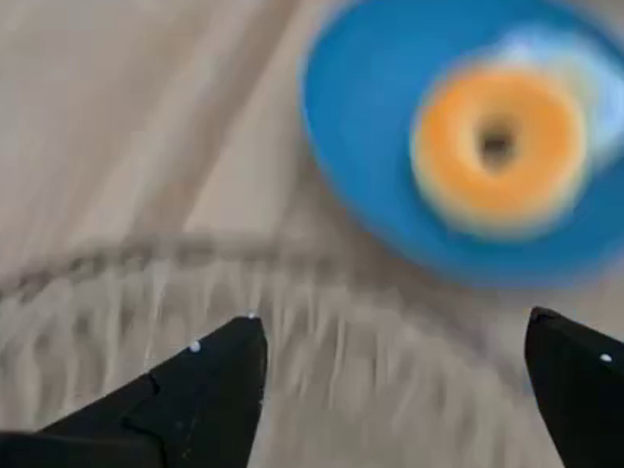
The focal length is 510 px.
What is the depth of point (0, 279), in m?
0.212
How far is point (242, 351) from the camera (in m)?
0.084
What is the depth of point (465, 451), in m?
0.205
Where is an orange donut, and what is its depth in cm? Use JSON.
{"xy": [498, 149], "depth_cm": 23.1}
